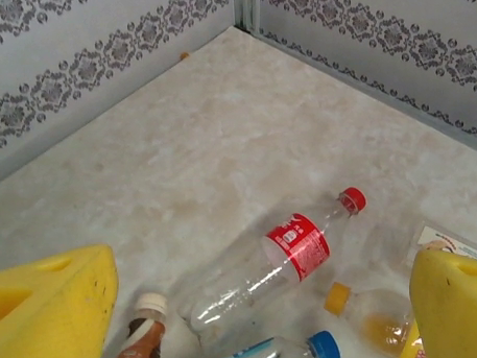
Tell me the distance between the camera and the orange juice bottle at pixel [377, 313].
[A] 33.9 inches
[B] 16.5 inches
B
Not the length, the width: how wide is the orange juice bottle at pixel [377, 313]?
[A] 3.1 inches
[B] 2.2 inches
A
How far is the brown bottle at pixel [140, 350] from me, looking through this camera?
[A] 14.8 inches
[B] 42.0 inches
[C] 24.9 inches
[D] 8.8 inches
A
